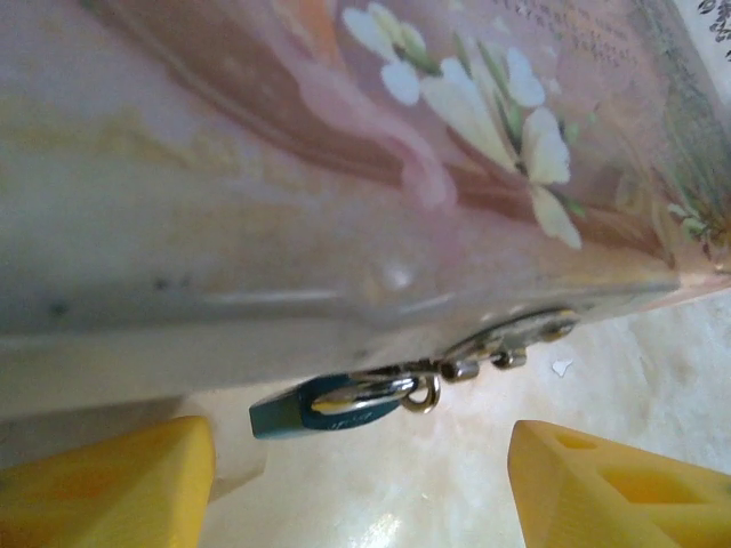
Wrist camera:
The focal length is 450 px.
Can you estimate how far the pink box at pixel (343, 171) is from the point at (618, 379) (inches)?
The pink box at pixel (343, 171) lies at a distance from the point at (618, 379) of about 8.8 inches.
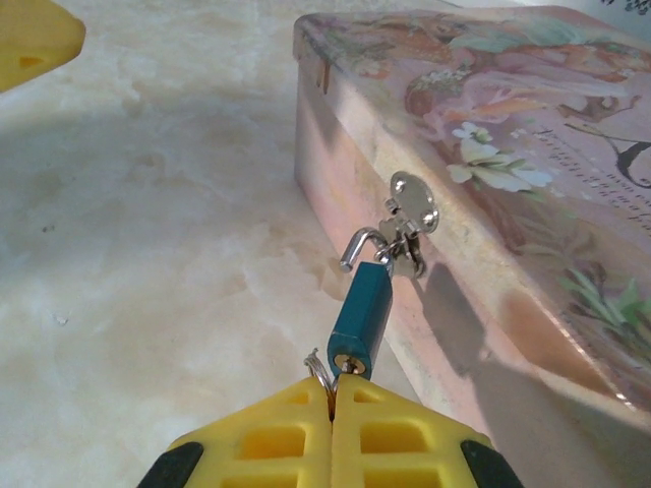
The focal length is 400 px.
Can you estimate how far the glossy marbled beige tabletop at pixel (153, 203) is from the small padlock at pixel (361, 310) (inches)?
The glossy marbled beige tabletop at pixel (153, 203) lies at a distance from the small padlock at pixel (361, 310) of about 6.3 inches.
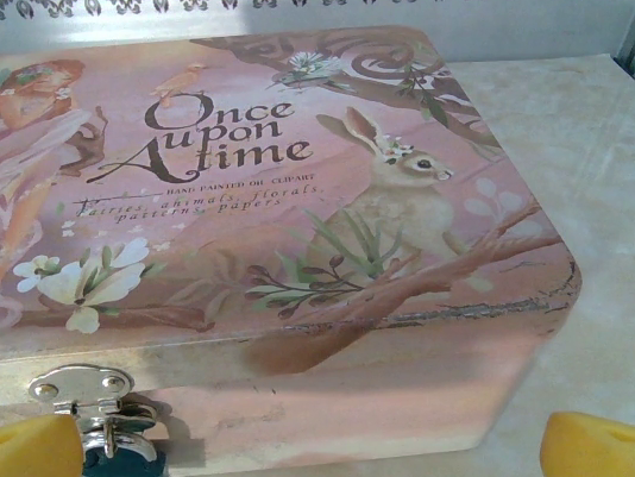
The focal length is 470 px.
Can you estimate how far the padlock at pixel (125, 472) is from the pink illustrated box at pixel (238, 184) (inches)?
The padlock at pixel (125, 472) lies at a distance from the pink illustrated box at pixel (238, 184) of about 3.5 inches.
